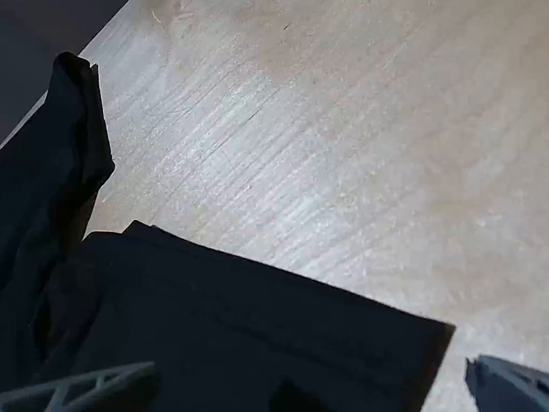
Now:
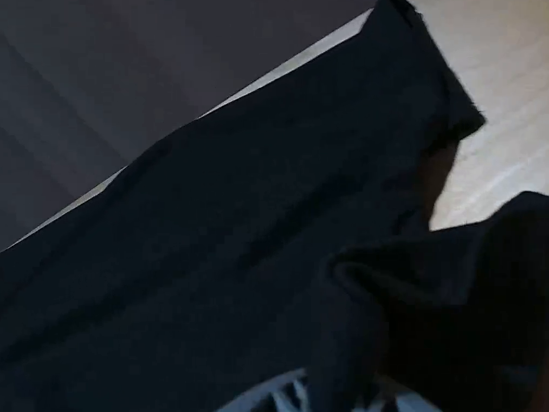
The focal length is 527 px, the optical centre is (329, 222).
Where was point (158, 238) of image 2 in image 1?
out of view
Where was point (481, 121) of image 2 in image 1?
[112, 167]
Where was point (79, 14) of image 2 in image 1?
out of view
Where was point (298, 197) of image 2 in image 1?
out of view
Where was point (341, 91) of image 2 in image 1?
[30, 158]
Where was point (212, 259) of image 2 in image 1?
out of view
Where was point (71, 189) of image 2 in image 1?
out of view
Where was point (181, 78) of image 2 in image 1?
out of view
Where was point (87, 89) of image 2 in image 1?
out of view
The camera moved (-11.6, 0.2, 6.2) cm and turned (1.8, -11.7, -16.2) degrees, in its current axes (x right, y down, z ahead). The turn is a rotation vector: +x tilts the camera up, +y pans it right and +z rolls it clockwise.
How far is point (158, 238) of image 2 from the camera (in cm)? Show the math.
In image 1: out of view, so can't triangulate
Depth ≈ 32.2 cm
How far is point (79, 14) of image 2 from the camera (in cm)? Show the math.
In image 1: out of view, so can't triangulate
Depth ≈ 92.4 cm
